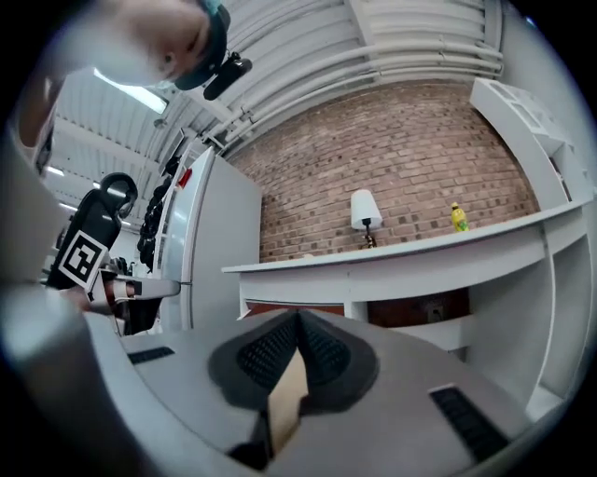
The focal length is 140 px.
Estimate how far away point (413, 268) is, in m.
0.216
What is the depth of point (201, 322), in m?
0.548
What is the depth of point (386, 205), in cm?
75.7
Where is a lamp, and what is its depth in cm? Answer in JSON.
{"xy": [366, 216], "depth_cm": 62.0}
